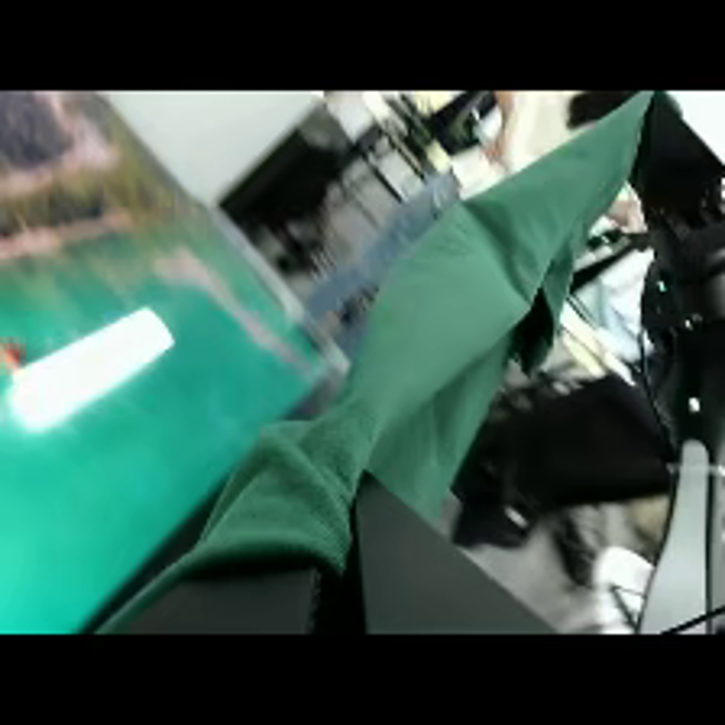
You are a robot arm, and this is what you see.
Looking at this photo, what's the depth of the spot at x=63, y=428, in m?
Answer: Approx. 0.766 m
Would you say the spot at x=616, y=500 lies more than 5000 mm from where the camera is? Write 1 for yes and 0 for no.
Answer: 0
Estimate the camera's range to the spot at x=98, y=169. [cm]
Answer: Approx. 106.7 cm
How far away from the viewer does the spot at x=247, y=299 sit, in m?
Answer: Approx. 1.191 m
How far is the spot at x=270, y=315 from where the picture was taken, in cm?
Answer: Approx. 121.6 cm
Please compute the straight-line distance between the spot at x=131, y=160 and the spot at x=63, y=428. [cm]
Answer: Approx. 53.0 cm
